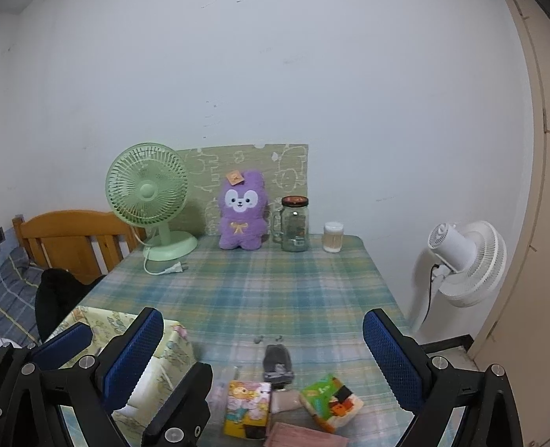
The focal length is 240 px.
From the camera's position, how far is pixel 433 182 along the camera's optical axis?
69.1cm

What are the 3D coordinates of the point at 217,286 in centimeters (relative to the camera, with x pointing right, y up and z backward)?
(-12.6, -13.9, -51.3)

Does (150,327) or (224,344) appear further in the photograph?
(224,344)

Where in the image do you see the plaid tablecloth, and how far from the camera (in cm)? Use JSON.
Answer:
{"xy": [264, 285], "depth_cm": 51.6}

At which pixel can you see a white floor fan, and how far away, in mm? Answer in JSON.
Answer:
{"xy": [465, 264], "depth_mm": 565}

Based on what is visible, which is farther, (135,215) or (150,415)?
(135,215)

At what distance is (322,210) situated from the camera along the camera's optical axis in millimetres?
744

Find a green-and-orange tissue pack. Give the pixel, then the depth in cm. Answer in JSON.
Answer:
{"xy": [330, 402], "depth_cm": 23.4}

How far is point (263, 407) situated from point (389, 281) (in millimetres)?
752

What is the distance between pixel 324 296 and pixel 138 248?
588 millimetres

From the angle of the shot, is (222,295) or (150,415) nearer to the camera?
(150,415)

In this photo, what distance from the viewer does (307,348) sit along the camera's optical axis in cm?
34.7

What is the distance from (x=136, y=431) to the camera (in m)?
0.138

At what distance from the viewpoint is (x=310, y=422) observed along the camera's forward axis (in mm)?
224

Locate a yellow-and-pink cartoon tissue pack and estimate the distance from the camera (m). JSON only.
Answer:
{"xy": [246, 408], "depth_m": 0.216}

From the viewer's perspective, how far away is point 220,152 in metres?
0.691

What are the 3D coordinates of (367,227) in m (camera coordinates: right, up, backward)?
(0.305, -0.009, -0.756)

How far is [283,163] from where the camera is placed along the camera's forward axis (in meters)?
0.700

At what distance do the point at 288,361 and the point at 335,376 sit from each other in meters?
0.082

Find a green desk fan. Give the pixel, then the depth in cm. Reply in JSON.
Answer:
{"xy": [149, 199], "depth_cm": 52.0}

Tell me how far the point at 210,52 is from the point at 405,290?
42.47 inches

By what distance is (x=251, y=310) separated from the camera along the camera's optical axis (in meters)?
0.440

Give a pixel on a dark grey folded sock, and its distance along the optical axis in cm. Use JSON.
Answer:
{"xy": [278, 364], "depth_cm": 27.0}
